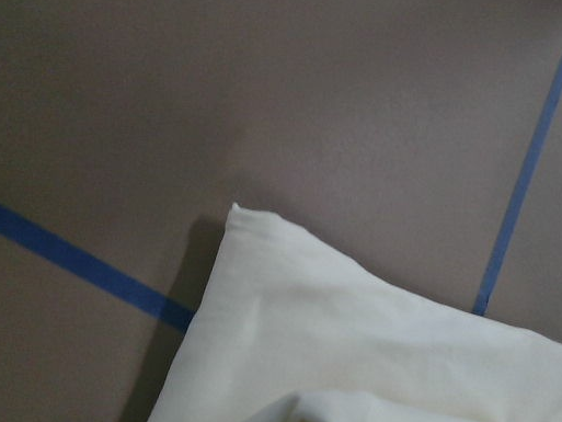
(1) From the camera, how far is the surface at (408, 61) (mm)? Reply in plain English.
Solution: Seen from the camera, the surface at (408, 61) lies at a depth of 300mm.
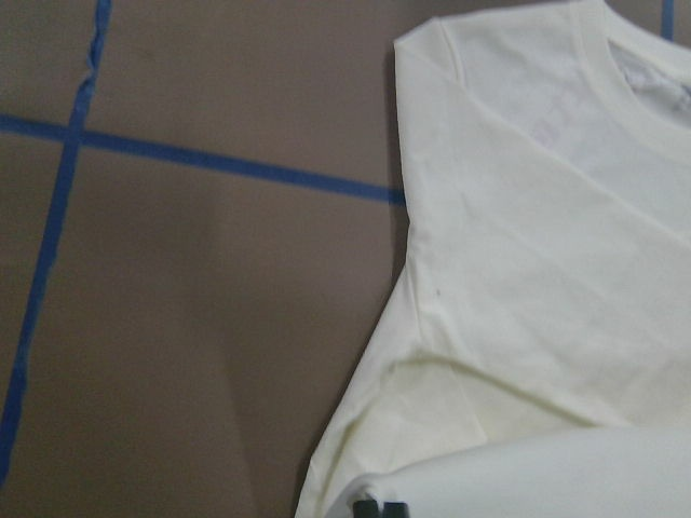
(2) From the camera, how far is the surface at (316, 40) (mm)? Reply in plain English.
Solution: Seen from the camera, the surface at (316, 40) lies at a depth of 341mm.
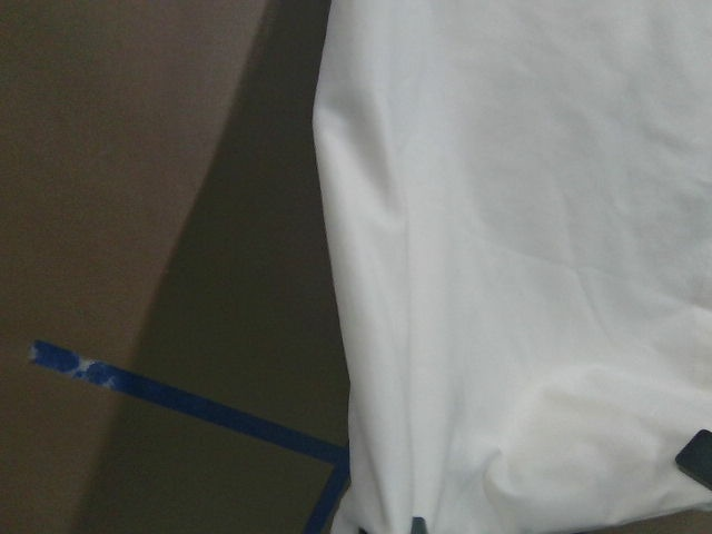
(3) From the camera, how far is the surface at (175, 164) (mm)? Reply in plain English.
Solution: Seen from the camera, the surface at (175, 164) lies at a depth of 226mm.
